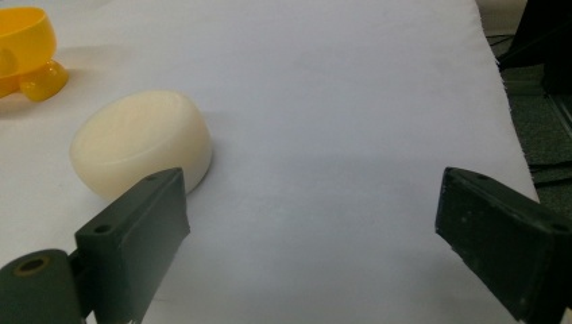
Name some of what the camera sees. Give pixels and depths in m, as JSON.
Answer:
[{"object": "bowl", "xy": [23, 46], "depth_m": 0.226}]

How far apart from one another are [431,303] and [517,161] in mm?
85

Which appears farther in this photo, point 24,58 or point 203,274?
point 24,58

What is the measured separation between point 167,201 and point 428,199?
11.1 centimetres

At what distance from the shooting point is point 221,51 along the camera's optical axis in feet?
0.87

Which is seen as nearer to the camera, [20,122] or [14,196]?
[14,196]

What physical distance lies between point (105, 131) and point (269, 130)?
0.09 metres

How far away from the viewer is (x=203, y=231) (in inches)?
5.55

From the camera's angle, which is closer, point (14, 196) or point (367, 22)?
point (14, 196)

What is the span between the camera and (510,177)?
13.4 cm

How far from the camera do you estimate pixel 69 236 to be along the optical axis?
0.15 metres

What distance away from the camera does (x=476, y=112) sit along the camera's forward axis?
6.49 inches

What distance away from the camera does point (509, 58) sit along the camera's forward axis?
45.48 inches

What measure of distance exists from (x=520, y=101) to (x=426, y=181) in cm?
143.8

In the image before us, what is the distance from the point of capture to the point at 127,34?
0.33m

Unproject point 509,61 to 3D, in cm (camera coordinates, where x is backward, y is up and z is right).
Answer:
(-116.7, 40.2, 89.7)

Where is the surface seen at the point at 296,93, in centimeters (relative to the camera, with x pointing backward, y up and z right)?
(-20.3, 4.7, 0.7)

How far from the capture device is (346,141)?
0.17 m
